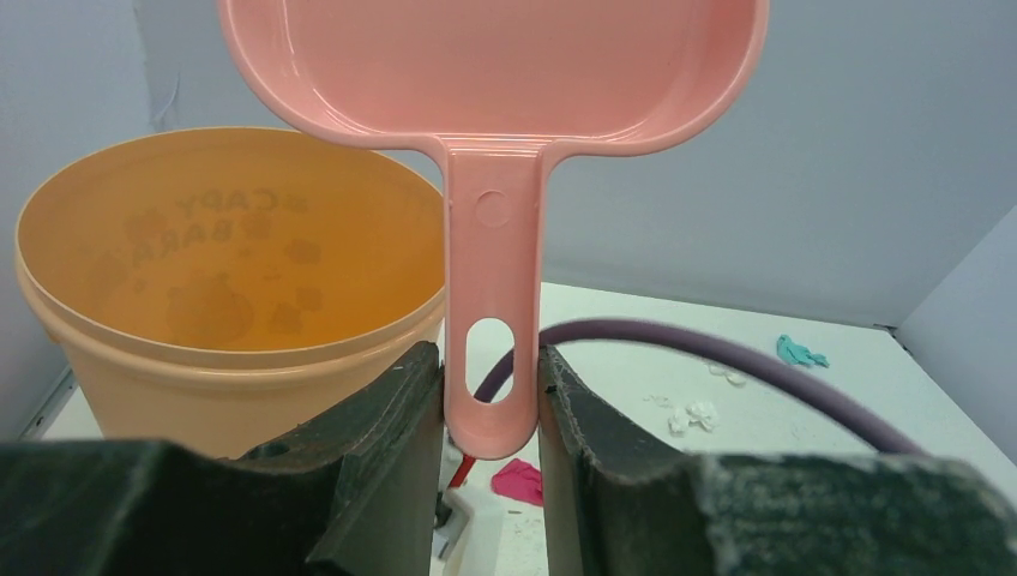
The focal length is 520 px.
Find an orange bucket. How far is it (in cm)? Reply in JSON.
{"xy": [230, 264], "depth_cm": 42.6}
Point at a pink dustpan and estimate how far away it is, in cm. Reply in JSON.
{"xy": [499, 84], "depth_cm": 15.0}
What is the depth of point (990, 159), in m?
0.710
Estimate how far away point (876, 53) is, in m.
0.598
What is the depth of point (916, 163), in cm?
70.4
